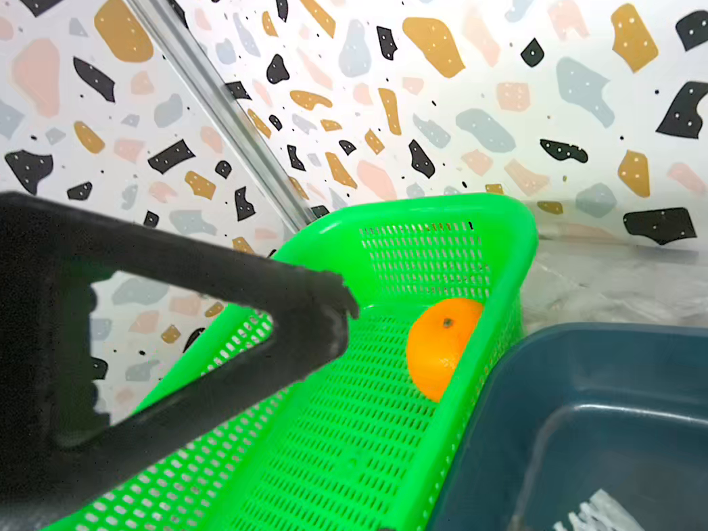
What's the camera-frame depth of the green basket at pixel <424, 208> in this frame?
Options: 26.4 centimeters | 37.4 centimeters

37.4 centimeters

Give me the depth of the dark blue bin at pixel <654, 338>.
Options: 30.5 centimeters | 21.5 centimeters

21.5 centimeters

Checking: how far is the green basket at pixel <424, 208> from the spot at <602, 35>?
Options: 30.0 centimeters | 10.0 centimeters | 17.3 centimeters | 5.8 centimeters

17.3 centimeters

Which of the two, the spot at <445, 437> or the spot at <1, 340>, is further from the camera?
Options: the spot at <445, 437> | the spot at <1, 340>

the spot at <445, 437>

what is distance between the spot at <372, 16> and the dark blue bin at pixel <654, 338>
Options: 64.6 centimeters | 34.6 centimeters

34.6 centimeters

